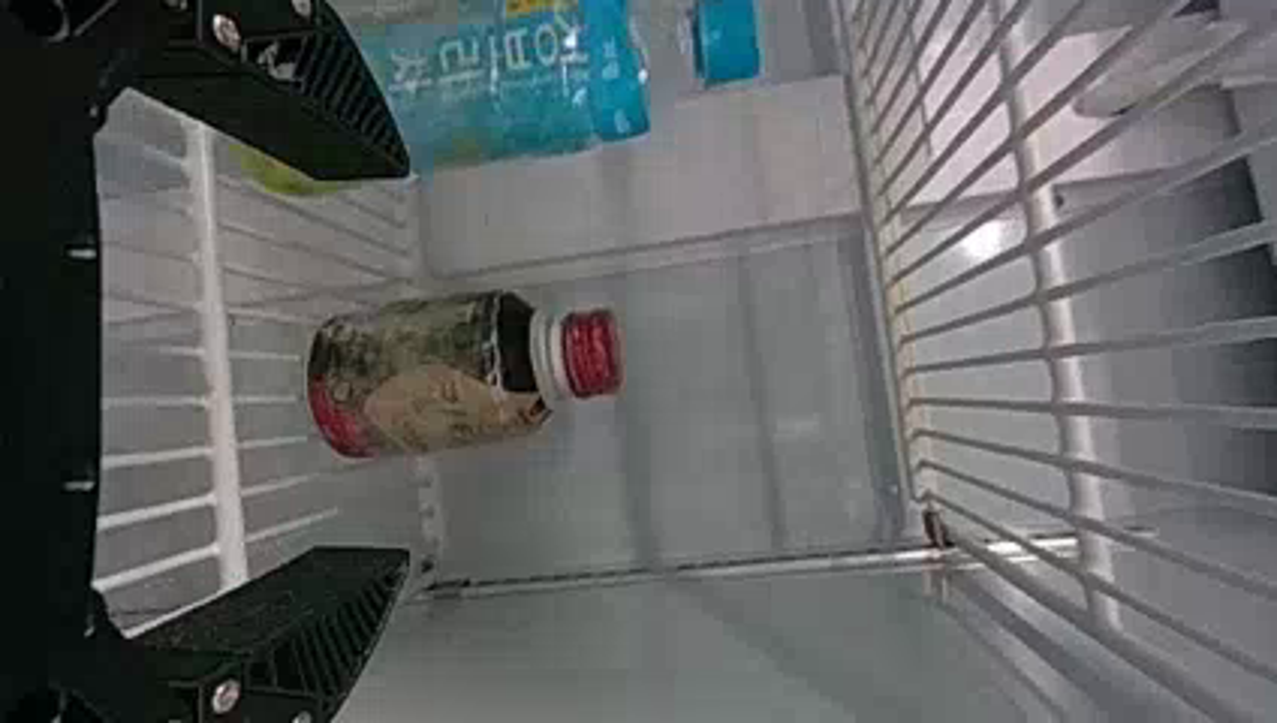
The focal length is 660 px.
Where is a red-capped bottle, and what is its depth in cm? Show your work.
Position in the image: (444, 372)
Opposite edges: (307, 388), (619, 355)
Apparent span = √((619 - 307)² + (388 - 355)²) = 314 px
Real span ≈ 12.9 cm
Depth = focal length × real span / apparent span = 660 × 12.9 / 314 = 27.1 cm
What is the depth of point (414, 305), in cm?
28.0
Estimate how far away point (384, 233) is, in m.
0.379
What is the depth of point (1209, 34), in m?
0.322
